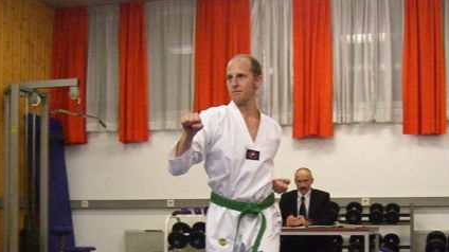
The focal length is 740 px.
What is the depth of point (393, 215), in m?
7.527
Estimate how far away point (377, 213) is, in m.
7.575
